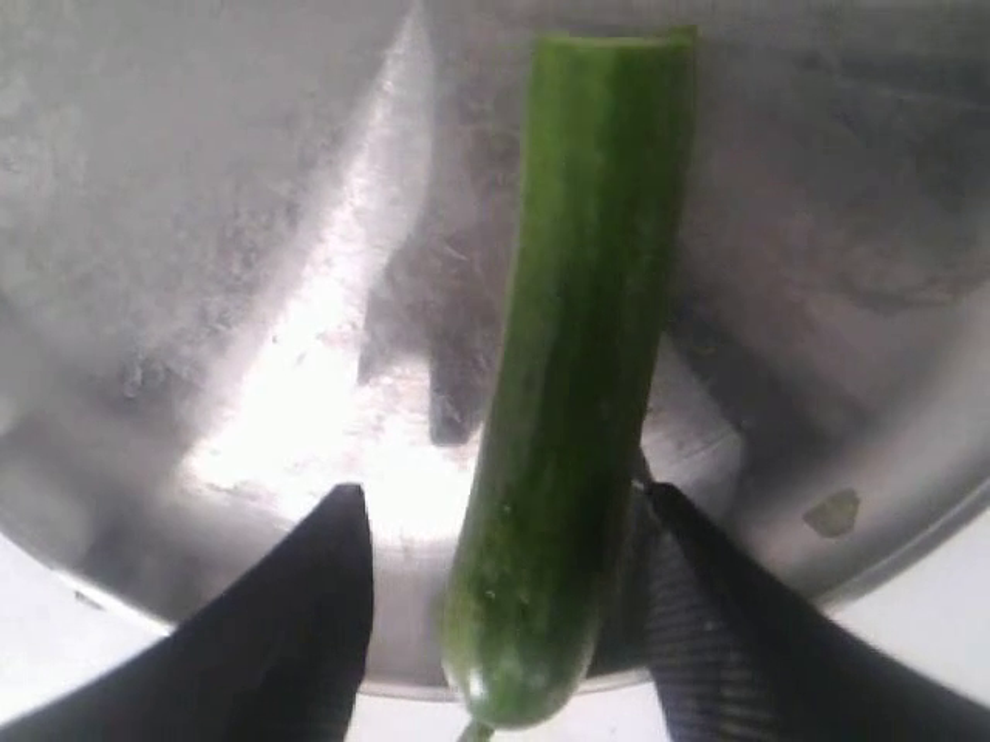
Drag the plate @ 203,232 horizontally toward the nearest side edge of the frame. Which of its sides is at the front, right or left? left
Suppose the photo fades out column by column, beginning on the left. Is the plate @ 203,232 gone before the middle of the picture? yes
